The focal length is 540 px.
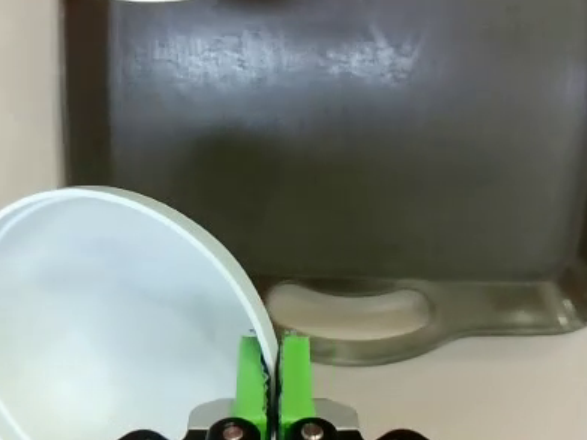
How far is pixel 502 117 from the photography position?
25.2 centimetres

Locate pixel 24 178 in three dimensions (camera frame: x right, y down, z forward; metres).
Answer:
(-0.147, -0.023, 0.273)

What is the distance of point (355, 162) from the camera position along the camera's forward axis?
0.262 meters

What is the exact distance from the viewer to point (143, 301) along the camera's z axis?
170 millimetres

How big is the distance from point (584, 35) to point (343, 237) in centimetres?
16.3

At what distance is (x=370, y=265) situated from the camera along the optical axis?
280mm

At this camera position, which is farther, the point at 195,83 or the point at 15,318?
the point at 195,83

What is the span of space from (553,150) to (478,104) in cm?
4.8

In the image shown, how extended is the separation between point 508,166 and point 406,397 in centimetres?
14.6

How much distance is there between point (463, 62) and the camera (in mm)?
244

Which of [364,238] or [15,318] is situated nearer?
[15,318]

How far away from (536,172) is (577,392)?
0.152 metres

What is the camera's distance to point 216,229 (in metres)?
0.276

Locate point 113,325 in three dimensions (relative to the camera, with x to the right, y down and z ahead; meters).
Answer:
(-0.061, 0.036, 0.175)

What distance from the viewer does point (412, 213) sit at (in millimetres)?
269

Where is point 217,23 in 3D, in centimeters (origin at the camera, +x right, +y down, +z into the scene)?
(-3.5, -9.3, 24.3)

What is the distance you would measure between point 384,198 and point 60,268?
160mm

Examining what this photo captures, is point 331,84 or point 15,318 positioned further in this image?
point 331,84

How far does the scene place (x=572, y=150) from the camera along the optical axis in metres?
0.255

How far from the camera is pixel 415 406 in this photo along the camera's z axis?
0.309m

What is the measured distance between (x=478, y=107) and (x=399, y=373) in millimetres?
154
